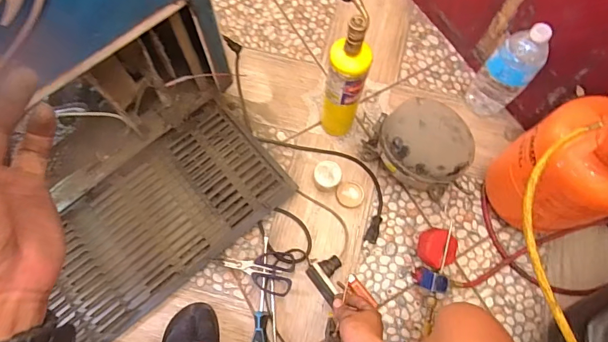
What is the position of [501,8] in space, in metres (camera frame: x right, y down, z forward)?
(0.394, -0.324, 0.773)

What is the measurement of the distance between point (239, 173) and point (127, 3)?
0.396m

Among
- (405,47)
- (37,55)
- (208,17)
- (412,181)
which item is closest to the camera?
(37,55)

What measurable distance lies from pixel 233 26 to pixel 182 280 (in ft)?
2.030

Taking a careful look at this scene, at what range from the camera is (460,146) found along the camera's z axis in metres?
0.685

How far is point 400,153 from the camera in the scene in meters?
0.708

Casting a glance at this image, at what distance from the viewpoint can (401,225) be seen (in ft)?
2.638

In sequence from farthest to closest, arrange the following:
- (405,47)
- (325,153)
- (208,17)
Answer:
(405,47)
(325,153)
(208,17)

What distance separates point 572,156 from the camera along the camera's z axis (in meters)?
0.595

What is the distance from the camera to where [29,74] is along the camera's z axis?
240mm

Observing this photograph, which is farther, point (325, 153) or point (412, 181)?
point (325, 153)

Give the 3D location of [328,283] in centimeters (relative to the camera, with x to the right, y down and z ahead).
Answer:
(4.7, 21.2, 72.4)

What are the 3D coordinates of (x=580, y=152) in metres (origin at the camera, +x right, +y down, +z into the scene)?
(0.421, -0.028, 0.589)

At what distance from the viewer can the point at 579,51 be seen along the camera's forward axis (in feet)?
2.242

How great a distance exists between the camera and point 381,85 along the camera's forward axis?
0.920 meters

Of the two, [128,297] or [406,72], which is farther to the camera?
[406,72]

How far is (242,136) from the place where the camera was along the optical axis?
2.741 feet

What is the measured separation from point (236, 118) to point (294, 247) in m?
0.321

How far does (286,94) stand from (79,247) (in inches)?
21.37

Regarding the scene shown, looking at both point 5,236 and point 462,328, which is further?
point 462,328

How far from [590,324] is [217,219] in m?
0.647

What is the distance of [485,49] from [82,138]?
86.7 centimetres

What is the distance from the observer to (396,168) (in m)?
0.755
